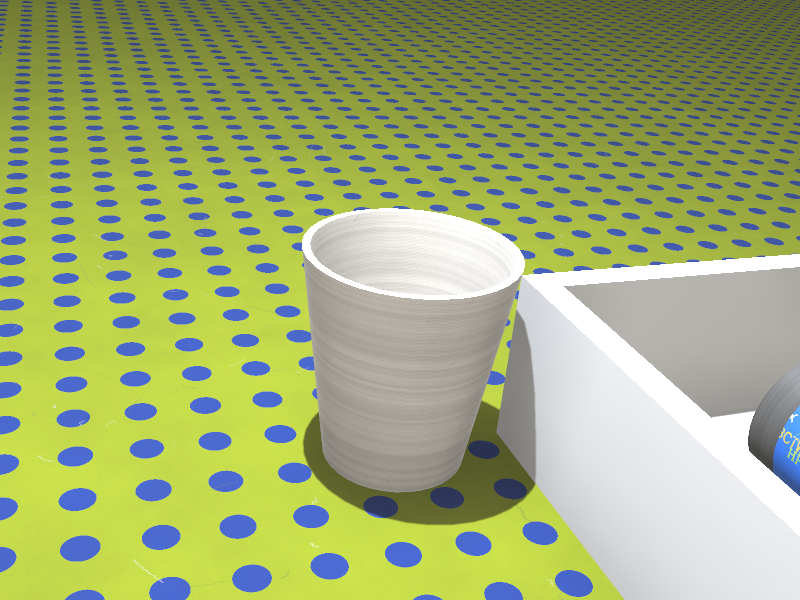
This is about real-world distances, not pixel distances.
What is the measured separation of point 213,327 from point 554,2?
1.219m

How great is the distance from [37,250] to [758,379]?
15.12 inches

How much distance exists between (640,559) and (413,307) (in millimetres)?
112

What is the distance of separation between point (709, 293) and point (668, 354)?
0.031m

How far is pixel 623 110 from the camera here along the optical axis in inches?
37.15

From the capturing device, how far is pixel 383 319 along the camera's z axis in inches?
12.83

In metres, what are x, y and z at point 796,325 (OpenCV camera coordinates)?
(0.179, 0.011, 0.432)

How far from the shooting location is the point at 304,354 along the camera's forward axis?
1.504ft

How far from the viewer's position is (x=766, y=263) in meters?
0.416

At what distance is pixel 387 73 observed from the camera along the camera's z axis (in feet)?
3.256

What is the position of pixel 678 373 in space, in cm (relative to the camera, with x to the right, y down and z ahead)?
(12.2, 3.2, 41.9)

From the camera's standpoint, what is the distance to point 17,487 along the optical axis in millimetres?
352

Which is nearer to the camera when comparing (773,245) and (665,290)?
(665,290)

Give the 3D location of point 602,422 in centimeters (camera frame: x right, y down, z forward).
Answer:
(7.0, 4.3, 33.3)

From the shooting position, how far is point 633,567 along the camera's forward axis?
32.2 cm

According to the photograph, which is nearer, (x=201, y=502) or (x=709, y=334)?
(x=201, y=502)

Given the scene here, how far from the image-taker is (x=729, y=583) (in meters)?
0.276

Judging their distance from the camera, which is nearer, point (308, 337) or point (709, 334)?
point (709, 334)

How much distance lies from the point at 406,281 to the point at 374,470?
82 mm

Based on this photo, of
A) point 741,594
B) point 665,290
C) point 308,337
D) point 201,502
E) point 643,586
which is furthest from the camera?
point 308,337

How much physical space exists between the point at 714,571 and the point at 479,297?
0.113 metres

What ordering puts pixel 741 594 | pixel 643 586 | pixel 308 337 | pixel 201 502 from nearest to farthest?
pixel 741 594
pixel 643 586
pixel 201 502
pixel 308 337

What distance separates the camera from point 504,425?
406 millimetres
